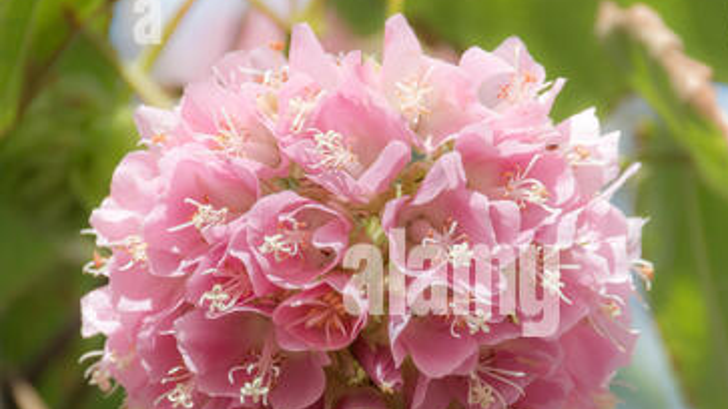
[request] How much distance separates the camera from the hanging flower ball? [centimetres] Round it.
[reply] Approximately 31 centimetres.
